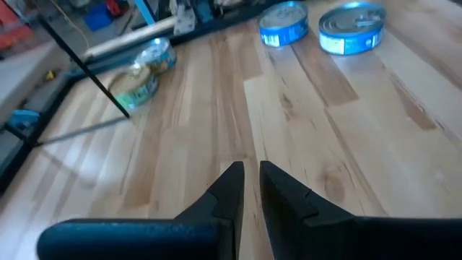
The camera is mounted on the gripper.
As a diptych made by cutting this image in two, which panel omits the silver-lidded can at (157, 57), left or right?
right
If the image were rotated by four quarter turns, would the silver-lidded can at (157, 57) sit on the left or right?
left
